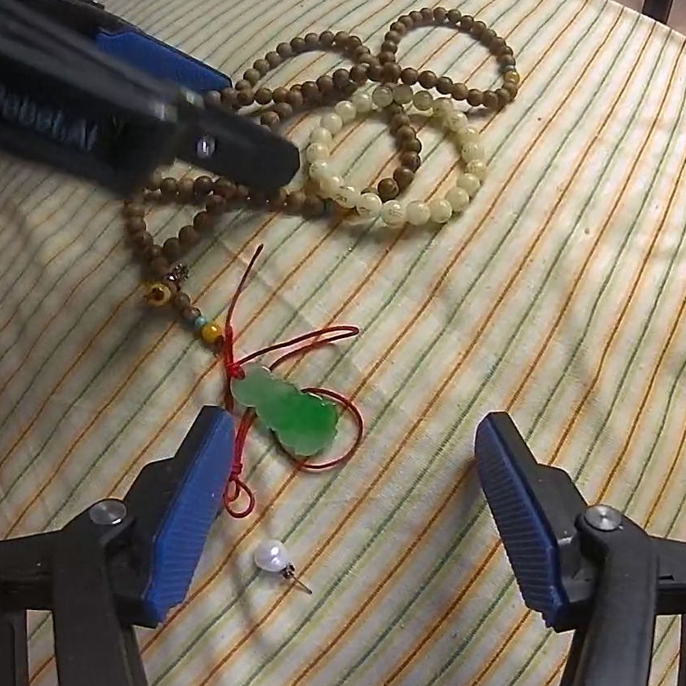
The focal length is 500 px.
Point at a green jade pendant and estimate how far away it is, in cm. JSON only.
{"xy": [301, 418], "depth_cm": 13.2}
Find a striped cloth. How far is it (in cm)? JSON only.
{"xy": [632, 289], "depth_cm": 14.4}
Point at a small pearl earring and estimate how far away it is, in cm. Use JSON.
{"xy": [269, 554], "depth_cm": 11.4}
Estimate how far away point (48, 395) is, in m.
0.139
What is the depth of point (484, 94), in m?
0.179
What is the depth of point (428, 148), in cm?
17.1
